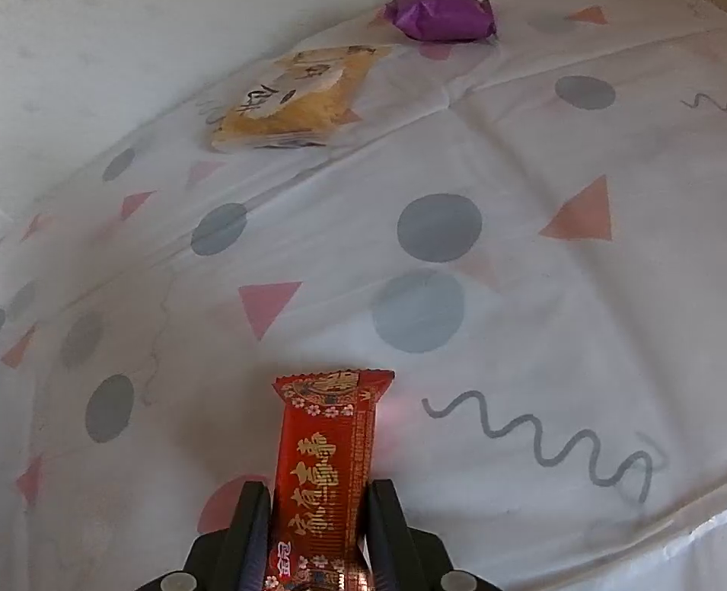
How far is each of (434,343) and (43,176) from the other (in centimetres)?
36.6

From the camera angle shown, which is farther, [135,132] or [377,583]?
[135,132]

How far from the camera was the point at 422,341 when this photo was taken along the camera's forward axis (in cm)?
14.2

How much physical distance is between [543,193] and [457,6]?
5.14 inches

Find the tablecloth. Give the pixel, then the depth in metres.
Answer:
(594, 311), 0.128 metres

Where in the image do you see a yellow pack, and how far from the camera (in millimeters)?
(288, 101), 201 millimeters

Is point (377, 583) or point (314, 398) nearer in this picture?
point (377, 583)

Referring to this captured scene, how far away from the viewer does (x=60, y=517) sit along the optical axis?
0.15 metres

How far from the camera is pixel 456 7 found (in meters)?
0.21

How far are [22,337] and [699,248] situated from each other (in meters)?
0.33

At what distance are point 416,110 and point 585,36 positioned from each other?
11.0 centimetres

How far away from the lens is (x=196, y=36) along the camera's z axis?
291 mm

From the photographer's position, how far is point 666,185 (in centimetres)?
14.1

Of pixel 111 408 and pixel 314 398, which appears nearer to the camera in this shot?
pixel 314 398

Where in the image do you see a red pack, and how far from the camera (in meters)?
(327, 471), 0.103 meters

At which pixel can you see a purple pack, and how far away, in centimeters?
(441,15), 21.3 centimeters

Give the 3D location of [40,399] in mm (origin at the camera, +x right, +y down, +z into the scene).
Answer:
(-163, 48, 191)

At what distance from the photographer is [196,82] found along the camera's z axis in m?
0.32

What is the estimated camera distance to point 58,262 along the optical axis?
0.25 metres

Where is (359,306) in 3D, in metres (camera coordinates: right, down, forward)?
(-0.001, 0.004, 0.157)

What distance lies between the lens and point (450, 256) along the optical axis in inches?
6.10
